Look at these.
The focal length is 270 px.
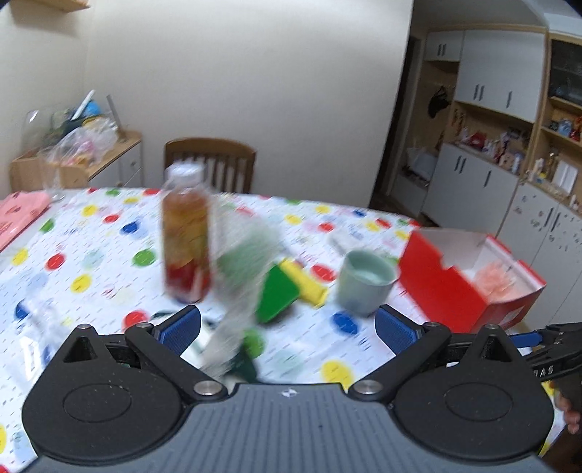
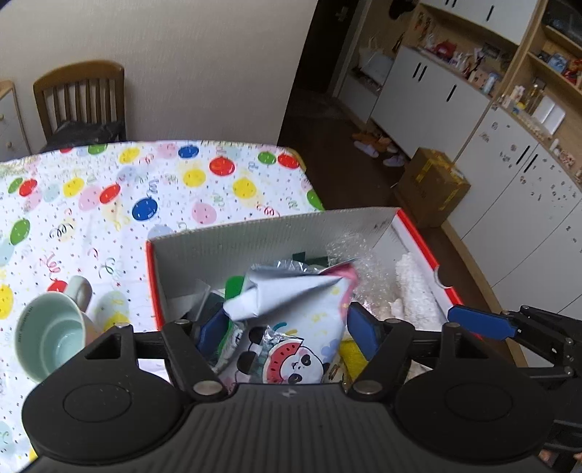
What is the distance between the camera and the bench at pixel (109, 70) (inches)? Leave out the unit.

26.2

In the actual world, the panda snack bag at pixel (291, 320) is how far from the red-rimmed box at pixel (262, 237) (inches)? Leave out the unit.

5.3

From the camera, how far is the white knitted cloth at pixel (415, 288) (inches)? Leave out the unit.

9.2

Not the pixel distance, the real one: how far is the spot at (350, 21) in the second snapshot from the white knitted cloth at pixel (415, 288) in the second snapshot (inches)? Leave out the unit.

117.7

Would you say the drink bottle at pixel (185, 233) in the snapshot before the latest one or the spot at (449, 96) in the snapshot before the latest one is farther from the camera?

spot at (449, 96) in the snapshot before the latest one

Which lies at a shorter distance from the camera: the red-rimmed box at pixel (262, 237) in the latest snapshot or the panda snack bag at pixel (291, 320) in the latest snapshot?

panda snack bag

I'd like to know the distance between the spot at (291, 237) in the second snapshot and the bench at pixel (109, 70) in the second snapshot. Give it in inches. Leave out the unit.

38.0

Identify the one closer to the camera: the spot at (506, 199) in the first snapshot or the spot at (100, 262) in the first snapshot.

spot at (100, 262) in the first snapshot

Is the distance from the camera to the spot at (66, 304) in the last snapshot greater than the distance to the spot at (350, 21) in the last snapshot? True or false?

false

